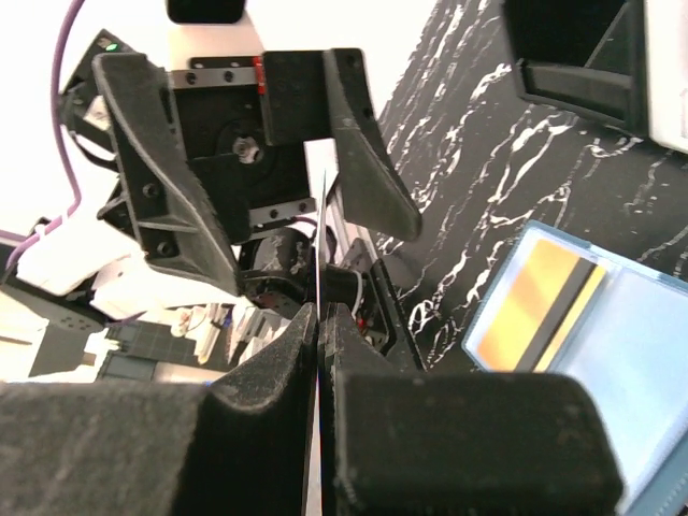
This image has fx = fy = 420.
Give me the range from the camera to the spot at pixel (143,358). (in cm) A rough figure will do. Roughly 258 centimetres
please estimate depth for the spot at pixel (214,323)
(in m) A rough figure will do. Roughly 1.42 metres
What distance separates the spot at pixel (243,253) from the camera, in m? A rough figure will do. Roughly 0.44 metres
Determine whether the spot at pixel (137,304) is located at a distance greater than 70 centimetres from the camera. No
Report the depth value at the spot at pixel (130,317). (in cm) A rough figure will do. Roughly 51 centimetres
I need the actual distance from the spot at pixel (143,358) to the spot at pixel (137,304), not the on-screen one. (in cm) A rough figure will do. Roughly 239 centimetres
